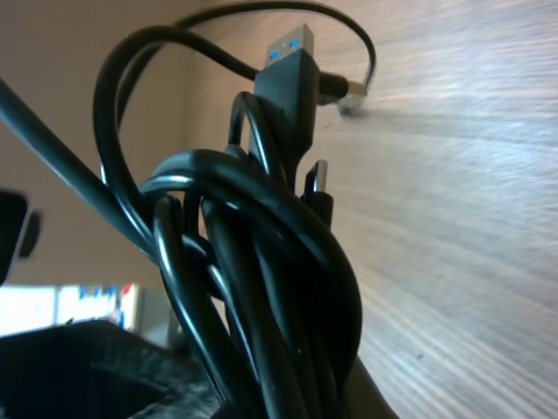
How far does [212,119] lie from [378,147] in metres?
0.420

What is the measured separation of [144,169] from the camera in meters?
0.782

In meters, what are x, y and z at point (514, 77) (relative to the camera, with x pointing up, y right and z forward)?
(0.072, 0.128, 0.193)

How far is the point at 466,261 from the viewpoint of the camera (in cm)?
21.3

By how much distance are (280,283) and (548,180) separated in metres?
0.168

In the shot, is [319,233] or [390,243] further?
[390,243]

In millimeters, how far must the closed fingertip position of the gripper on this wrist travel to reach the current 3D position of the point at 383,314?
194

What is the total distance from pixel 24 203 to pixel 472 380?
242mm

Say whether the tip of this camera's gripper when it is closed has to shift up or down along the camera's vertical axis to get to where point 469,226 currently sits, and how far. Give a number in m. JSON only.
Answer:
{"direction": "up", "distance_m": 0.025}

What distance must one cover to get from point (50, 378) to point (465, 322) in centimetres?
21.1

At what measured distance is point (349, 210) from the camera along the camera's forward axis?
0.313 metres

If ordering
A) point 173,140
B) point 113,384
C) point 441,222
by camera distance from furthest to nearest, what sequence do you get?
point 173,140
point 441,222
point 113,384

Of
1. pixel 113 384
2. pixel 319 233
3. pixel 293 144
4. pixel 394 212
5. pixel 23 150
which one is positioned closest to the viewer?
pixel 319 233

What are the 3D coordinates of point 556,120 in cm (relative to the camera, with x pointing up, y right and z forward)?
(4.4, 13.7, 17.3)

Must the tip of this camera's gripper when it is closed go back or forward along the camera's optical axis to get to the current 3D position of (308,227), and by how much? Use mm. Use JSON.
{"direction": "back", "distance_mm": 18}

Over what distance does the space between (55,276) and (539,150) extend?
81.1 centimetres

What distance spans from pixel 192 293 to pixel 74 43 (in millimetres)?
766

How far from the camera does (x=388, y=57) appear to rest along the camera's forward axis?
0.281 metres

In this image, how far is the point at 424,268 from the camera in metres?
0.239

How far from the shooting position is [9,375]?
0.506 feet

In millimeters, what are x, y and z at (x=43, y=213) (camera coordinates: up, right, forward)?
(-7, -427, 720)

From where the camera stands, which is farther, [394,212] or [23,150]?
[23,150]

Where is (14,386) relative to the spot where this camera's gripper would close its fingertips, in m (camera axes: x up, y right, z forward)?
(-0.035, -0.110, 0.061)

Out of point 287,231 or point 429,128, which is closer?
point 287,231

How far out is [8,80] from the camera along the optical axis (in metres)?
0.664

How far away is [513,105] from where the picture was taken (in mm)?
193

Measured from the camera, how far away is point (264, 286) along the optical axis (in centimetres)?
7.9
